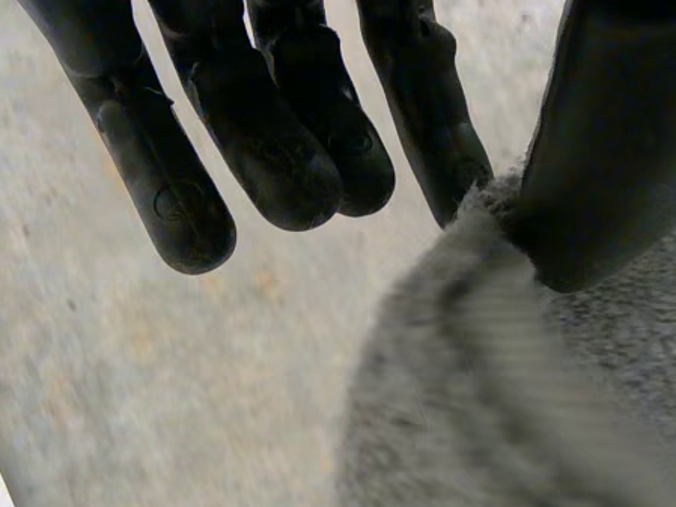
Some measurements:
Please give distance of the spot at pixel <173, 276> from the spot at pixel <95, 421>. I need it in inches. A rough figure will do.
7 in

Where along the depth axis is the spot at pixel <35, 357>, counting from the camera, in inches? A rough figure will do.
24 in

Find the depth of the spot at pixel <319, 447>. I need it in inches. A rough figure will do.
25 in

